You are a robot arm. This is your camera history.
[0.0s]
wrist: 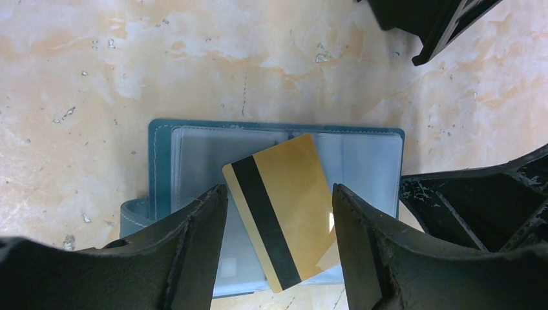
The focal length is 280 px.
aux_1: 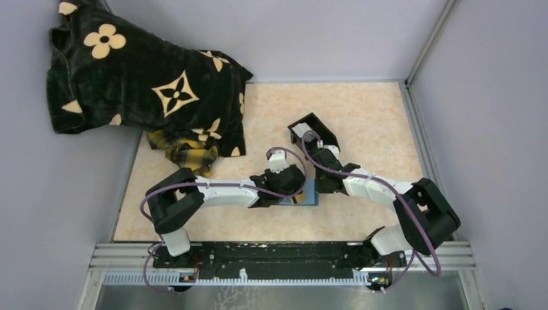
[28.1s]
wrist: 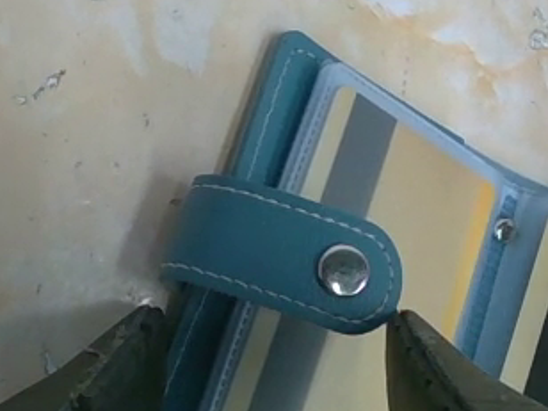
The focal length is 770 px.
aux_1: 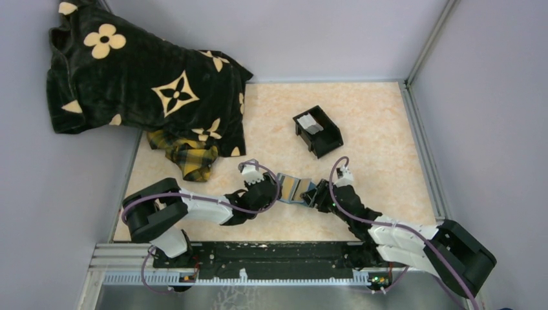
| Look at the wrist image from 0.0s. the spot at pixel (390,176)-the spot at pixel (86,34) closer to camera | the spot at pixel (86,34) |
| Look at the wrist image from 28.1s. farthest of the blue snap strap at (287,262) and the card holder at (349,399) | the card holder |
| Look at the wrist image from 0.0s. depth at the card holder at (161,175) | 143 millimetres |
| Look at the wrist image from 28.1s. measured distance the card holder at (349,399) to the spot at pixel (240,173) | 53 millimetres |
